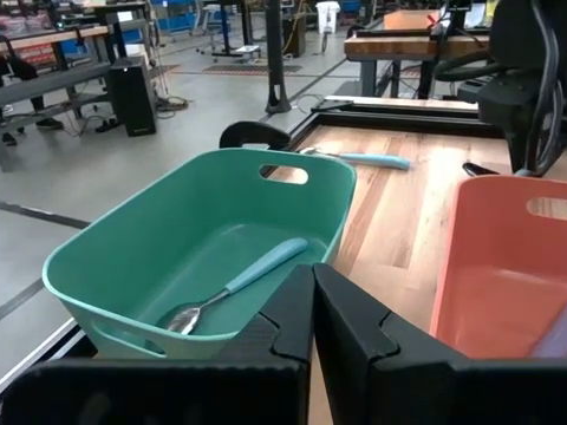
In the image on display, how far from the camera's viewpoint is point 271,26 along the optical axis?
3242 millimetres

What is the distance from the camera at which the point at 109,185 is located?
8.000 ft

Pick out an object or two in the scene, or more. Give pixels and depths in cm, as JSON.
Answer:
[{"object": "light blue handle", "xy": [243, 281], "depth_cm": 29.8}, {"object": "green bin", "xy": [201, 253], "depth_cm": 33.8}]

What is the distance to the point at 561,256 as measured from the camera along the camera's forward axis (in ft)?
0.900

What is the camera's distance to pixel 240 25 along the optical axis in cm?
594.3

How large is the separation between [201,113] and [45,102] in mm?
1448

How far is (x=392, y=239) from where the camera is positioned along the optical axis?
35.3 centimetres

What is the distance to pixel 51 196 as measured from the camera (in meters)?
2.354

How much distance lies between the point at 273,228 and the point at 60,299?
0.663ft

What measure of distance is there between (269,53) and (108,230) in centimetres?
339.7

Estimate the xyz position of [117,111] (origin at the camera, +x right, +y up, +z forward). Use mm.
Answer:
(-1367, 832, 3136)

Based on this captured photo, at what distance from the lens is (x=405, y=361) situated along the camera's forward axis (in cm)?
5.6

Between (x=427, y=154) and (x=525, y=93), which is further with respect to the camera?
(x=427, y=154)

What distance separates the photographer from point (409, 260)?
32.6 cm

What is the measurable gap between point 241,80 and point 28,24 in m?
2.278

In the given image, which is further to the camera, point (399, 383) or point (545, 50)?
point (545, 50)

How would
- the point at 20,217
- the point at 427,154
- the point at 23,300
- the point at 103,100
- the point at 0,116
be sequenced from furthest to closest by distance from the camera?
the point at 103,100 → the point at 0,116 → the point at 20,217 → the point at 23,300 → the point at 427,154

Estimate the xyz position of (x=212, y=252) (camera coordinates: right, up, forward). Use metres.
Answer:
(-0.064, -0.035, 0.343)
